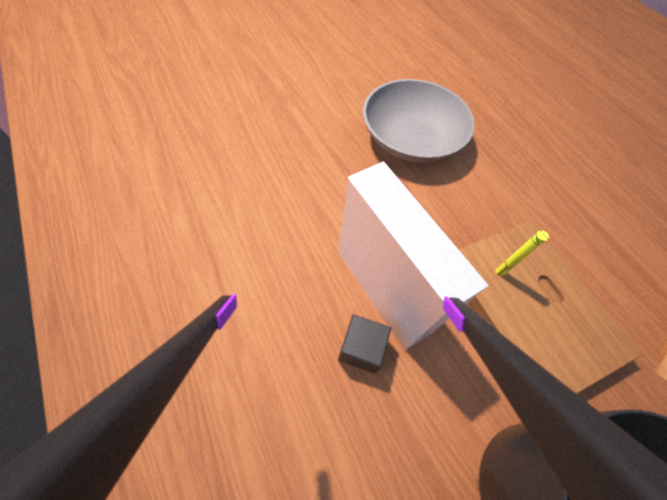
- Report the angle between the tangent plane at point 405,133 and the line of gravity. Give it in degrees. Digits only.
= 90
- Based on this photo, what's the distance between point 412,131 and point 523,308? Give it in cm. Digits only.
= 22.8
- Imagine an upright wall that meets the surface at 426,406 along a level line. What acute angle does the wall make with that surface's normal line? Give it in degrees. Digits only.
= 0
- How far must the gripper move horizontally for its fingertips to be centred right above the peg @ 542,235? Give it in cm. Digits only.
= 16.7
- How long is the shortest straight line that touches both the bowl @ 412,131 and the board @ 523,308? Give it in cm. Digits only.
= 9.2
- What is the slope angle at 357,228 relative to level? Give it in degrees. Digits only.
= 90
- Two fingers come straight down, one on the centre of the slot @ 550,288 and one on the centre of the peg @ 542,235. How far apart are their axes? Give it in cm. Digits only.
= 4.4
